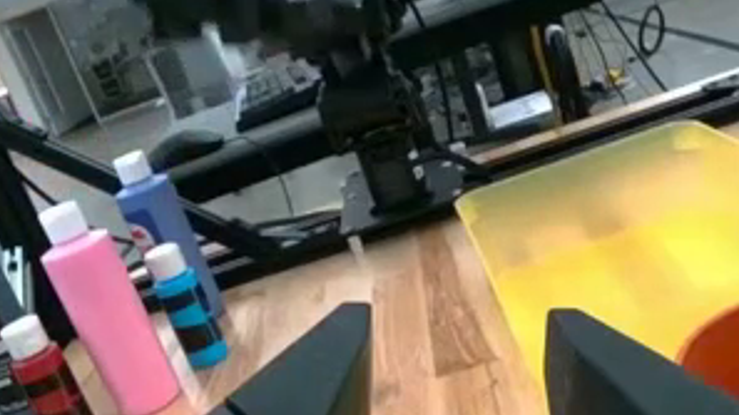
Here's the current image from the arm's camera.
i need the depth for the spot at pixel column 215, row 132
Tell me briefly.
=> About 117.4 cm from the camera.
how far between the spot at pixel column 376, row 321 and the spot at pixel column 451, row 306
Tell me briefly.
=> ~6.0 cm
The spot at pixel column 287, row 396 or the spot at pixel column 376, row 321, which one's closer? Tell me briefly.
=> Looks like the spot at pixel column 287, row 396.
